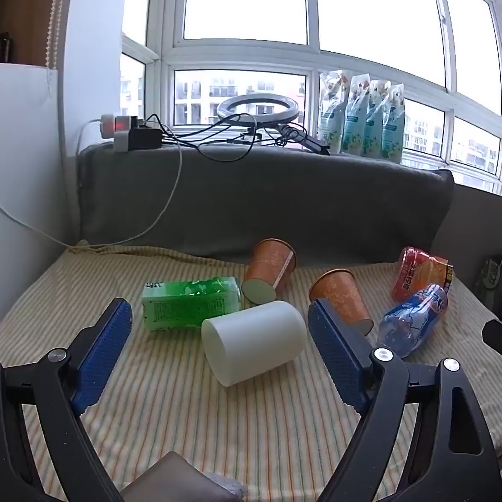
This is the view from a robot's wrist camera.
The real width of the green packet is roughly 5.5 centimeters.
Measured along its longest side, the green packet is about 11.3 centimeters.
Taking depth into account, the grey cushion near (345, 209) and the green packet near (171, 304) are 37.4 centimeters apart.
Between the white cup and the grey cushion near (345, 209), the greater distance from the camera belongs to the grey cushion.
